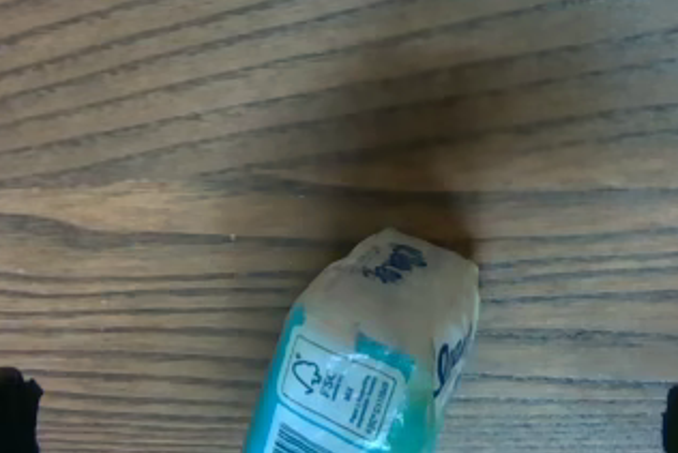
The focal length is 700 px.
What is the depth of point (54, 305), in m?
0.173
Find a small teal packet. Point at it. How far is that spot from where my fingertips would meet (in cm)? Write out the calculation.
Where the fingertips would meet: at (368, 408), depth ~ 9.5 cm
Small teal packet: at (357, 393), depth ~ 10.1 cm
Forward = object depth - fingertip depth = 10.1 - 9.5 = 0.6 cm
Right of the fingertips ~ -0.2 cm
Down from the fingertips ~ 0.0 cm
Total distance = sqrt(forward**2 + right**2 + down**2) = sqrt(0.6**2 + (-0.2)**2 + 0.0**2) = 0.6 cm
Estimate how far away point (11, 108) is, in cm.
16.7
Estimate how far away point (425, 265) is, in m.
0.131
